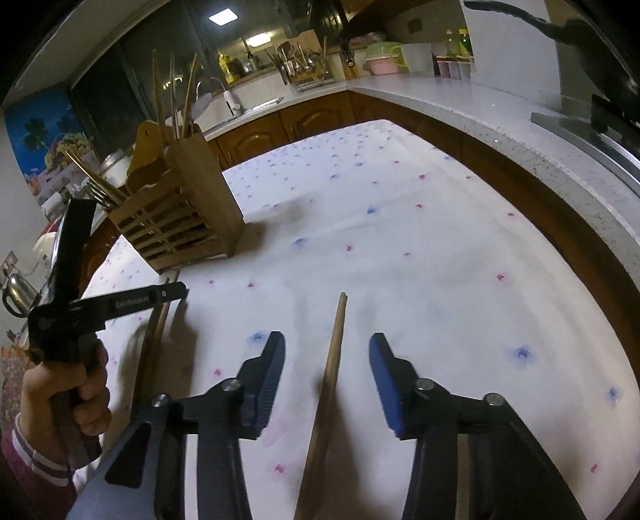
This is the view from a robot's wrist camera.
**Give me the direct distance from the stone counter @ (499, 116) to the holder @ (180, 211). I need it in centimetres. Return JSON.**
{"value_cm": 42.4}

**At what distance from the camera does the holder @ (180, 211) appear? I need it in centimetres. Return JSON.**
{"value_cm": 20.9}

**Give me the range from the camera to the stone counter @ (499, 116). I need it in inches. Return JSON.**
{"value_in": 9.0}

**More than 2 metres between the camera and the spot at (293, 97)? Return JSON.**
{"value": false}

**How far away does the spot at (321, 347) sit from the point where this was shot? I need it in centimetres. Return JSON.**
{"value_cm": 15.1}

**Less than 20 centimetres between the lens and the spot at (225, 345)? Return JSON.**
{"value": true}

